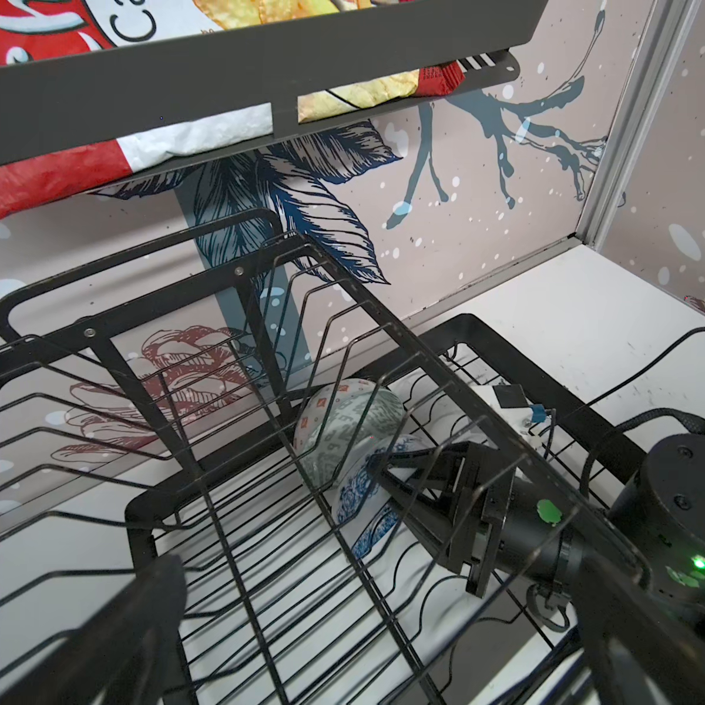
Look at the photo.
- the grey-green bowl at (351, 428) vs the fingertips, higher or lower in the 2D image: Higher
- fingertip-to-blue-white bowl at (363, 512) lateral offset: Left by 0.7 centimetres
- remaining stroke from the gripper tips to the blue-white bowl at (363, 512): 18.1 centimetres
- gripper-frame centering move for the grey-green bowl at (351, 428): Left by 1.7 centimetres and down by 13.2 centimetres
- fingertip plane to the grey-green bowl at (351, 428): 22.1 centimetres
